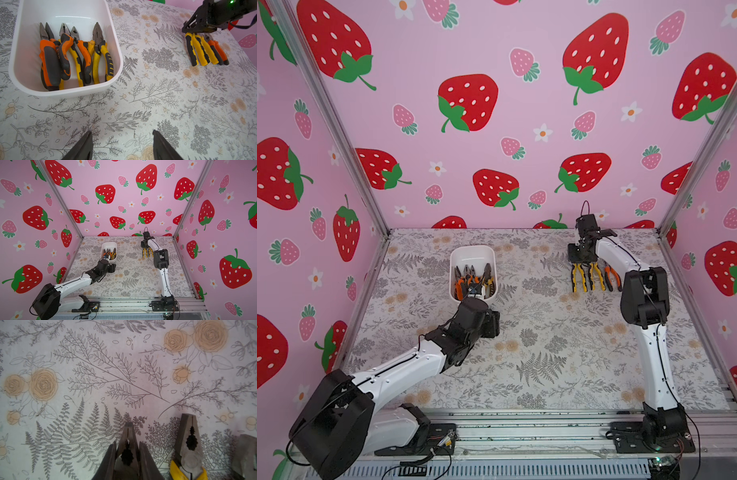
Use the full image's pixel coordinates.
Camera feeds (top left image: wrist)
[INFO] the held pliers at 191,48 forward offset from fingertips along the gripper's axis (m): 0.255
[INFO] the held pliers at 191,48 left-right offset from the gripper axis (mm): right: 222
